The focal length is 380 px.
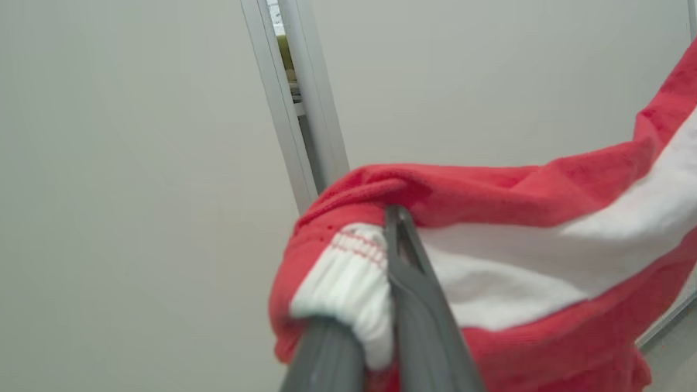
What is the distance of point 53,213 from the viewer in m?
0.384

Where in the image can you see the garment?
[575, 233]

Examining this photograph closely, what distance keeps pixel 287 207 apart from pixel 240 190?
0.058 metres

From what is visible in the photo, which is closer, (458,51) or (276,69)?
(276,69)

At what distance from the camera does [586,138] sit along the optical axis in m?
0.677

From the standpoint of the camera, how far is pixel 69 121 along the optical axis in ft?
1.252

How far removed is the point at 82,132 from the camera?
387 millimetres

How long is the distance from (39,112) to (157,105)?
0.100m

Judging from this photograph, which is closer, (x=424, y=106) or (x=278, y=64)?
(x=278, y=64)

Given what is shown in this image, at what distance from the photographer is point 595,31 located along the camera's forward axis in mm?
663

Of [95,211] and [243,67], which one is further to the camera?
[243,67]

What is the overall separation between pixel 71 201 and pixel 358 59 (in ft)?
1.165

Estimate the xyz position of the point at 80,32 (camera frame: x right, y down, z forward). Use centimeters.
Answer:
(-25.7, -15.7, 37.7)

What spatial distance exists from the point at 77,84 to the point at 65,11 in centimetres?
6.9

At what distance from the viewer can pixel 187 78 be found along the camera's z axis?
416mm

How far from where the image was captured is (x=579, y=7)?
0.642 metres

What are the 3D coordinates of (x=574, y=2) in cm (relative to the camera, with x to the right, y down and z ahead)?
(40.7, -35.2, 63.5)

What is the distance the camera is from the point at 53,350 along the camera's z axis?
1.289 feet
